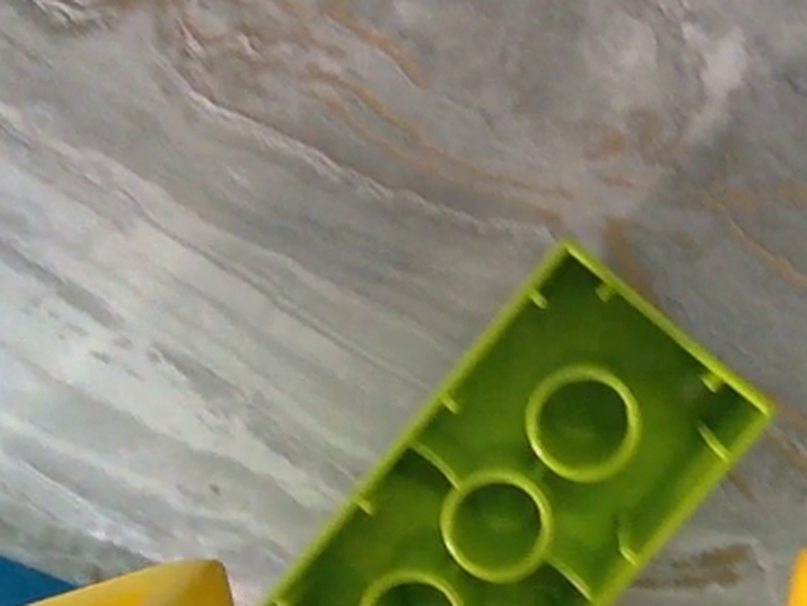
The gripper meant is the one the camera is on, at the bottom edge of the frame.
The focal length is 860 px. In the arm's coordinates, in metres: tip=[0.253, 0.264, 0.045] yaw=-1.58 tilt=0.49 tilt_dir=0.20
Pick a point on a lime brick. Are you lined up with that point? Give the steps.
Lime brick: at (512, 513)
Spot straight below the gripper: (519, 572)
Error right in the picture: about -0.001 m
Error up in the picture: about 0.006 m
Picture right, in the arm's axes = (cos(yaw), sin(yaw)) = (cos(-1.58), sin(-1.58)) = (-0.009, -1.000)
Picture up, in the arm's axes = (-sin(yaw), cos(yaw)) = (1.000, -0.009)
Move = error right * picture right + error up * picture up = -0.001 * (-0.009, -1.000) + 0.006 * (1.000, -0.009) = (0.006, 0.001) m
New position = tip + move = (0.253, 0.264) + (0.006, 0.001) = (0.259, 0.265) m
Length of the move = sqrt(0.006^2 + 0.001^2) = 0.006 m
Lined up (within 0.02 m)? 0.006 < 0.02, so yes
